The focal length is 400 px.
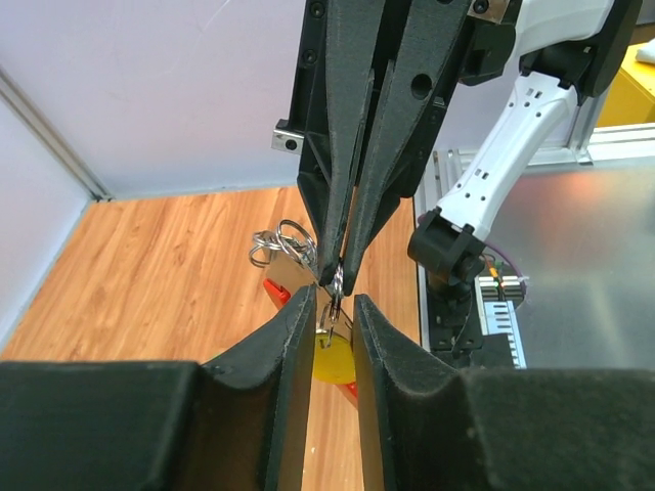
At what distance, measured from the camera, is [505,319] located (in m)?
0.558

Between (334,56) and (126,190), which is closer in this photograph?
(334,56)

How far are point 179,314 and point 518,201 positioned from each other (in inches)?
23.83

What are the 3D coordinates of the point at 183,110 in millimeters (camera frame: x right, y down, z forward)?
(-284, -262, 753)

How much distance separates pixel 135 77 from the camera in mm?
704

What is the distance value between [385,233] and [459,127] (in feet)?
0.845

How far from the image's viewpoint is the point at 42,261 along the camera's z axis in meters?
0.792

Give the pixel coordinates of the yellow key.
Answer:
(332,360)

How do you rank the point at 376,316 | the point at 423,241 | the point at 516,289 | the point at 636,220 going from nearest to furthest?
the point at 376,316 → the point at 423,241 → the point at 516,289 → the point at 636,220

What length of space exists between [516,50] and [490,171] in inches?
6.24

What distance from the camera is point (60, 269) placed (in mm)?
779

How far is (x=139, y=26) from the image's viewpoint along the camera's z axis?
24.94 inches

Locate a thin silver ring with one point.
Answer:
(338, 276)

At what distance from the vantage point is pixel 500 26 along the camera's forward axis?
0.166 m

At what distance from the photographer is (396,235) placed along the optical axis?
684mm

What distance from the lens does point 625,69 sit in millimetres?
1037

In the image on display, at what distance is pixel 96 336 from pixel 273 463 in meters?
0.723

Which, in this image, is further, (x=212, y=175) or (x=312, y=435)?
(x=212, y=175)

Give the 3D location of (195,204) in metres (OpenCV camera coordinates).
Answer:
(-0.286, -0.093, 0.827)
